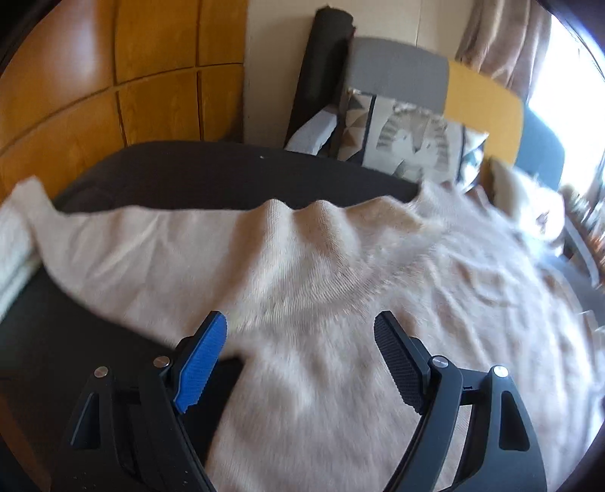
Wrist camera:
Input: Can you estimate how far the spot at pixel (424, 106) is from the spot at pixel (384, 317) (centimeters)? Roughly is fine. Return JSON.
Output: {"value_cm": 84}
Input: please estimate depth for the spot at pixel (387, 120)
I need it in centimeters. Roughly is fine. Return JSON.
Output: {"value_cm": 59}
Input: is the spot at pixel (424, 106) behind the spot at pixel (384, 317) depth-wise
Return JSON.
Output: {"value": true}
